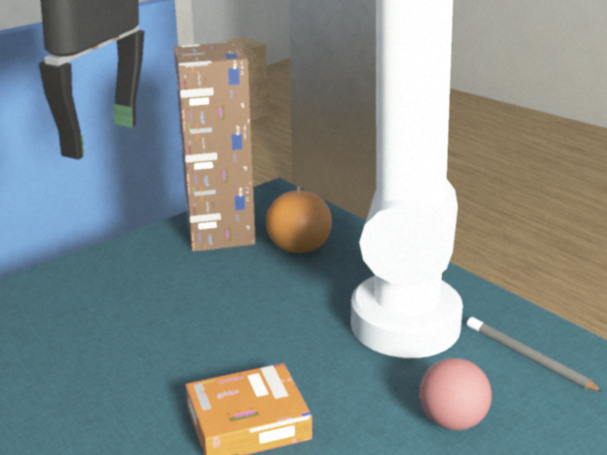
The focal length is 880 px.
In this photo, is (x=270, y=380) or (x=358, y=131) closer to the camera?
(x=270, y=380)

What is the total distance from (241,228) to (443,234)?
0.30 meters

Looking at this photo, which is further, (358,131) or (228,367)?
(358,131)

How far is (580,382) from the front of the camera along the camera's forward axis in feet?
2.51

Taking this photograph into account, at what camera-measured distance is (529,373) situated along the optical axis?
30.94 inches

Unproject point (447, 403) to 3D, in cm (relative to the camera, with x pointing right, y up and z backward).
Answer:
(11.1, -13.6, -69.1)

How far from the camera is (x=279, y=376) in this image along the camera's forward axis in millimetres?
743

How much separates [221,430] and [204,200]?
33.1cm

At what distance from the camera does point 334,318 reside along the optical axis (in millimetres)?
863

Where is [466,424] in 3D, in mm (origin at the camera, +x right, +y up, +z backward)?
(128, -155, -699)

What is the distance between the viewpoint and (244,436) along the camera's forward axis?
0.69 metres

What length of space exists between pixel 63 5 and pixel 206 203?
0.31 meters

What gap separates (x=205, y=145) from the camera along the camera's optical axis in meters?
0.93

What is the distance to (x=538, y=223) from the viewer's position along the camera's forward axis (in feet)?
9.14

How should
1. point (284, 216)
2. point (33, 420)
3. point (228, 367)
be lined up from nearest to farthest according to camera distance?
1. point (33, 420)
2. point (228, 367)
3. point (284, 216)

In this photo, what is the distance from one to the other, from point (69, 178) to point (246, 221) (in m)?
0.36

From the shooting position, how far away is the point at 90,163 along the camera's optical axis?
4.052ft
